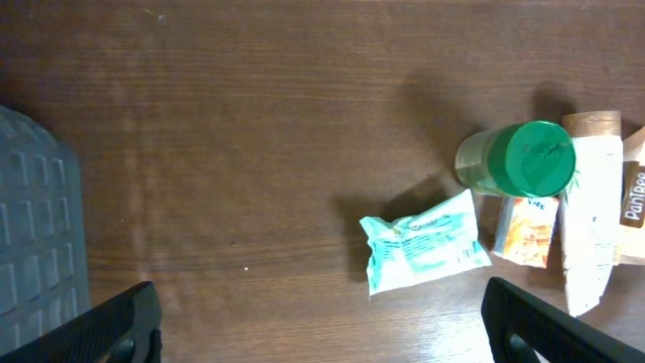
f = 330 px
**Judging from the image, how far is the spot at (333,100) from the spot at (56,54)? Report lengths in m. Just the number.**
0.264

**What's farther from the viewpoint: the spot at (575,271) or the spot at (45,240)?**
spot at (575,271)

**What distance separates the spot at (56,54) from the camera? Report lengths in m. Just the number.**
0.303

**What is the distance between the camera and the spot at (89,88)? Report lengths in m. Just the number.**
0.307

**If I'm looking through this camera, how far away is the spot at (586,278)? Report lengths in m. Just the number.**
0.346

